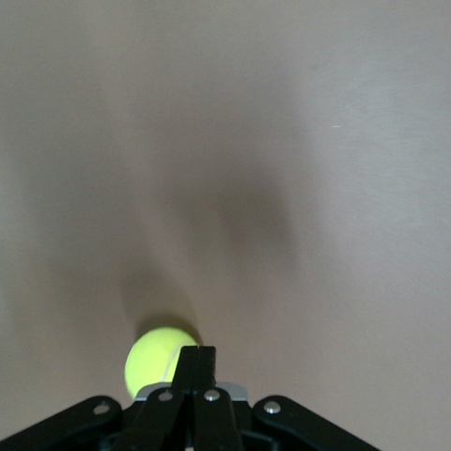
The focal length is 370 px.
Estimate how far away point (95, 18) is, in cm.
28.3
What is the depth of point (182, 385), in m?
0.127
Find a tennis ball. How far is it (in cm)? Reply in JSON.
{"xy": [153, 357], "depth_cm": 28.4}
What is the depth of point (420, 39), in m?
0.235
